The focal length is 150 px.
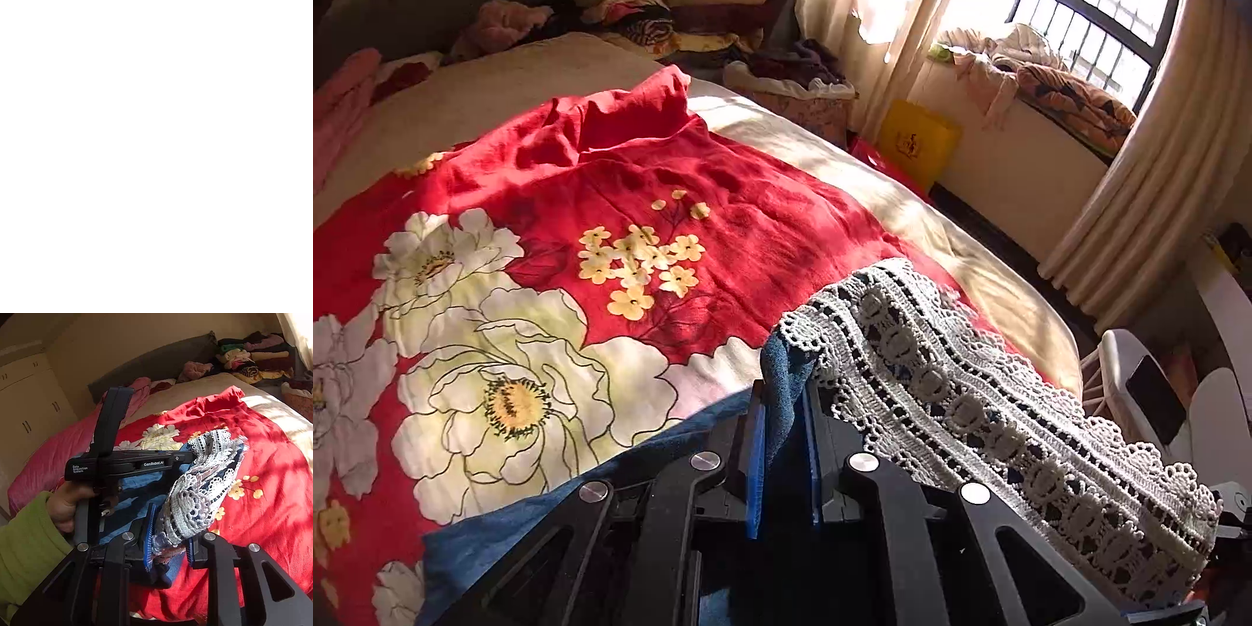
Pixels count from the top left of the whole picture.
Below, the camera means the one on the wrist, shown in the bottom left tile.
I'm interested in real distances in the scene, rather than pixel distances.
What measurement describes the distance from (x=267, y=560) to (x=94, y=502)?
0.598 feet

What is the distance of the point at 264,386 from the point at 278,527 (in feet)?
5.309

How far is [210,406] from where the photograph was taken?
490mm

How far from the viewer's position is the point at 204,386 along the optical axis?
968 millimetres

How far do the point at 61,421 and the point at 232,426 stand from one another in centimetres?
298.9

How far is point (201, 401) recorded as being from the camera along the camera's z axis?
0.496 meters

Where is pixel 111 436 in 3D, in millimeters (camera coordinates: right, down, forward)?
(-48, -34, 147)

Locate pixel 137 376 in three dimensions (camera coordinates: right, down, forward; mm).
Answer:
(-291, -1324, 1816)

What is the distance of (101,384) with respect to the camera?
2.015 meters

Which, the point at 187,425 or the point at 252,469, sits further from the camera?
the point at 187,425

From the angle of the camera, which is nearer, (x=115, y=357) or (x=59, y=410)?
(x=115, y=357)

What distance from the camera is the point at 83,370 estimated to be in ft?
6.632

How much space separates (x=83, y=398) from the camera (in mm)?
2408

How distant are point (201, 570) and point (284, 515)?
0.432 feet

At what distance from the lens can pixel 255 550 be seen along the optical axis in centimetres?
5.6

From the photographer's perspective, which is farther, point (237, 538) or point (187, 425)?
point (187, 425)

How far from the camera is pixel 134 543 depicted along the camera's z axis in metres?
0.079

